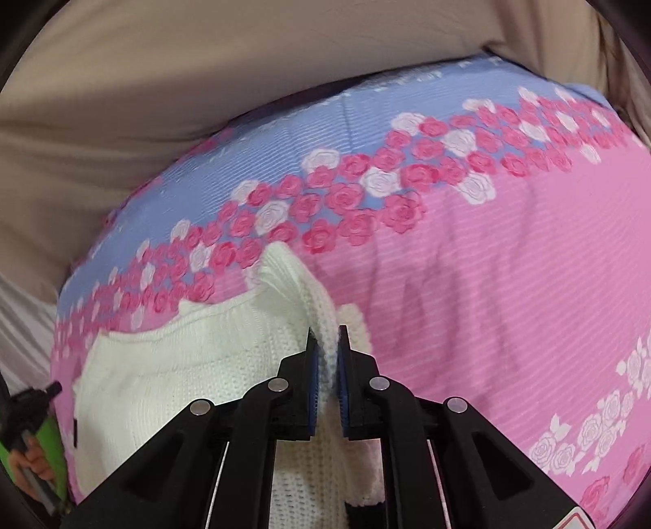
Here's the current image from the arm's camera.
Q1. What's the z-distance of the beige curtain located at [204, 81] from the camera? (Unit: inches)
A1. 9.3 in.

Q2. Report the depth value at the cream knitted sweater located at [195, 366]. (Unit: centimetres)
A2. 17.4 cm.

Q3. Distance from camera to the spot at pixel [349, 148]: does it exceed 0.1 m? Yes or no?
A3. Yes.

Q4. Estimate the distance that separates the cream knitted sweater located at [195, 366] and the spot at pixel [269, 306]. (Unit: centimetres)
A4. 8.3 cm.

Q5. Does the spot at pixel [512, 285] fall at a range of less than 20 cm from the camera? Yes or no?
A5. Yes.

